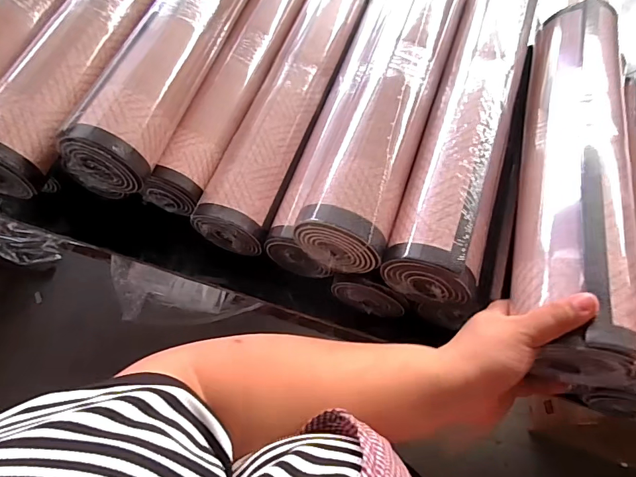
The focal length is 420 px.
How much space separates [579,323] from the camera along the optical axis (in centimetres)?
32.4

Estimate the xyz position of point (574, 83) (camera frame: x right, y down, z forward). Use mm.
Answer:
(289, -176, 498)

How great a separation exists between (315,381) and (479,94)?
0.359m

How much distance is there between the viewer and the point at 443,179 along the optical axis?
422mm

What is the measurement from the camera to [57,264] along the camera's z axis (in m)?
1.372

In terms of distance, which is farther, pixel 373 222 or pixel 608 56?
pixel 608 56

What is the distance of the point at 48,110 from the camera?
1.417 ft

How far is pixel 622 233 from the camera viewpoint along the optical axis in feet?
1.252

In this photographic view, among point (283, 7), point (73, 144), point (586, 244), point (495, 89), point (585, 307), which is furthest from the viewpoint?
point (283, 7)

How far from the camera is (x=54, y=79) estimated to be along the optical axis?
437mm

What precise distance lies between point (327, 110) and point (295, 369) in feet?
1.267

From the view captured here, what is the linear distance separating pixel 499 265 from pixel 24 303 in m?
1.594

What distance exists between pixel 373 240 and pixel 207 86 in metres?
0.324

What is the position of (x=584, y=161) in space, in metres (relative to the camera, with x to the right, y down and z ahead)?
(0.252, -0.073, 0.416)

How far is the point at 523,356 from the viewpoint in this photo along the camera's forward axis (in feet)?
1.053

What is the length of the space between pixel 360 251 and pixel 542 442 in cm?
114.5

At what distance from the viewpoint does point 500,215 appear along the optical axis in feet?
1.634

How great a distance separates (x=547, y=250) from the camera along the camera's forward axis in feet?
1.293

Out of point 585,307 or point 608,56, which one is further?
point 608,56

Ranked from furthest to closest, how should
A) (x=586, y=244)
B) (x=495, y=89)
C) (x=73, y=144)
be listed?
1. (x=495, y=89)
2. (x=73, y=144)
3. (x=586, y=244)

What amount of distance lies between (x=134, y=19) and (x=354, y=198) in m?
0.376

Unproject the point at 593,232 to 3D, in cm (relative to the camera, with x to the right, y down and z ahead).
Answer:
(23.0, -0.5, 36.8)

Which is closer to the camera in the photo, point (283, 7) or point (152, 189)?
point (152, 189)
